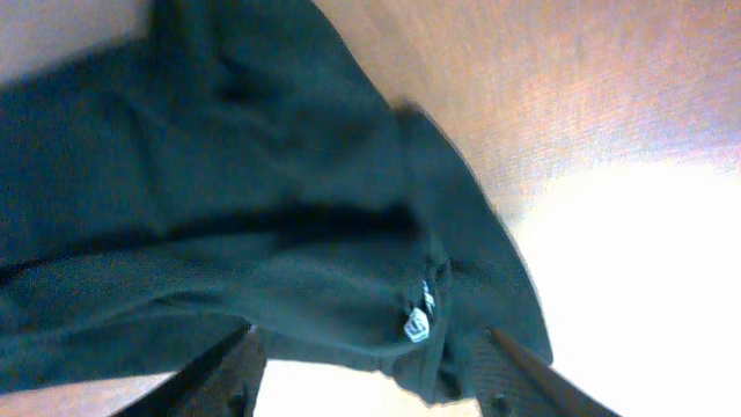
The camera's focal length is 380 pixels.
Is the target, the black garment at pixel (227,195), left or right of where the fingers are?
Left.
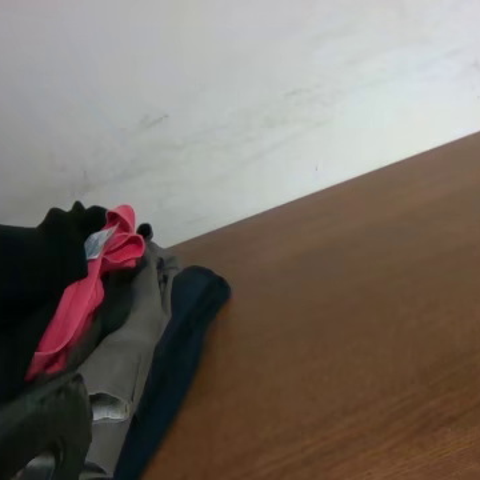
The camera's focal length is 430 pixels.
Is the target, the black garment at pixel (199,287), left or right of where the fingers are?
Left.
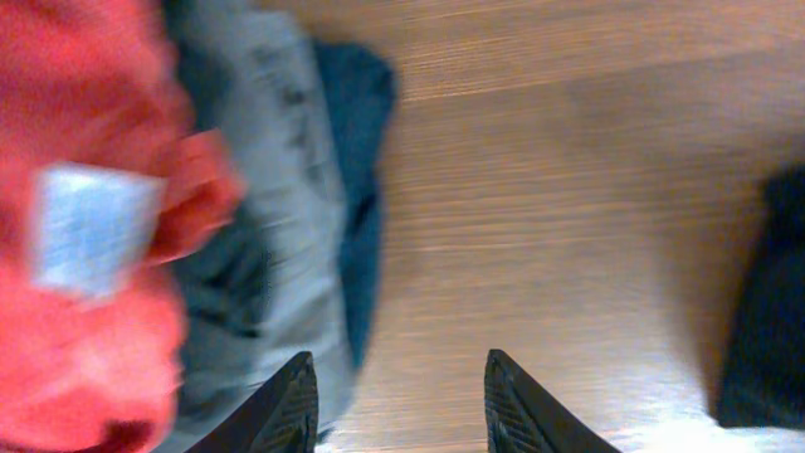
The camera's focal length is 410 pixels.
Is the target, the black garment at pixel (761,402), left or right of where the fingers are?
Right.
